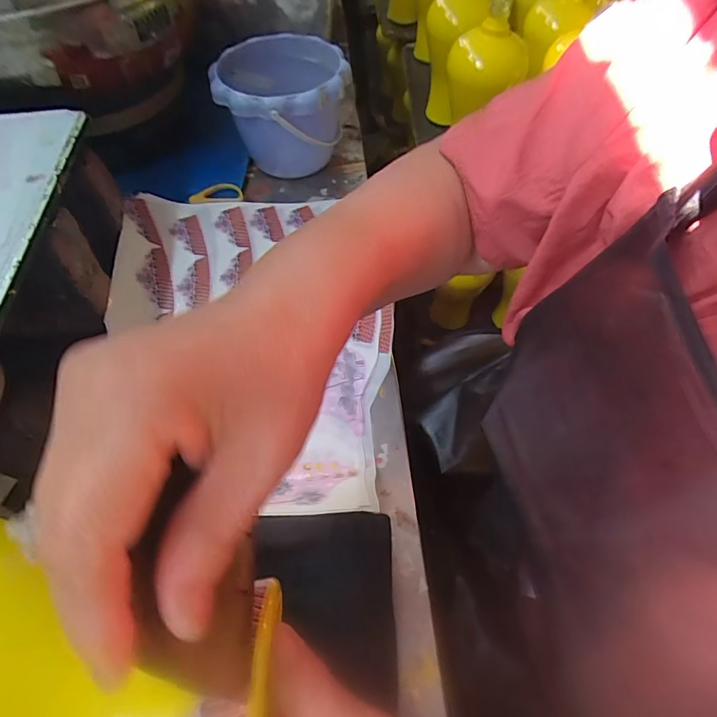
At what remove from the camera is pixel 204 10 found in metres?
0.65

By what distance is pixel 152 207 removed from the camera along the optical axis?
1.665 feet

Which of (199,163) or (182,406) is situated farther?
(199,163)

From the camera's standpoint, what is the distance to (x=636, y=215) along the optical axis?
0.683 ft

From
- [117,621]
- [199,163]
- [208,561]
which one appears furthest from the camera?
[199,163]

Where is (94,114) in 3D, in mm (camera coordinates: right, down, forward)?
(-283, -261, 481)

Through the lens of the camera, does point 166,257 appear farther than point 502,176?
Yes

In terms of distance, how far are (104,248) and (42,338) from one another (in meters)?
0.11

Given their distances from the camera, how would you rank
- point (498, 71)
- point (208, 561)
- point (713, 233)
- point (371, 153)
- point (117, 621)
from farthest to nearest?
point (371, 153)
point (498, 71)
point (713, 233)
point (208, 561)
point (117, 621)

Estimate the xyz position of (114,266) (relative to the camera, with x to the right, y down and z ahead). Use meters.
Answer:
(-0.245, -0.093, 0.450)

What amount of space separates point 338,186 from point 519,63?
289 millimetres

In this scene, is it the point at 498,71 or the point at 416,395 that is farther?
the point at 498,71

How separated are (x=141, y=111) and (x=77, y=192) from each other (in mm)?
197

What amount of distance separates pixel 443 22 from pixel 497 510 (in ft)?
2.39

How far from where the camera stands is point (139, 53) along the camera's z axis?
45.4 centimetres

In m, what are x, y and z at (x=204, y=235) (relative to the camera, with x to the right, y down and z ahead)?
(-0.179, -0.143, 0.521)

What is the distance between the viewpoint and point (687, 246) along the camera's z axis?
0.18m

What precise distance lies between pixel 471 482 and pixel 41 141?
0.47m

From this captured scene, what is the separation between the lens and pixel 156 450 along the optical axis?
120 millimetres

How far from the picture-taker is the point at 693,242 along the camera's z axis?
0.18m

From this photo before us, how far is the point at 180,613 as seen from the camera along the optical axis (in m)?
0.13

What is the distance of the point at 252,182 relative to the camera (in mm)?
596

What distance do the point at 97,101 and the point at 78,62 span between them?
0.139 ft
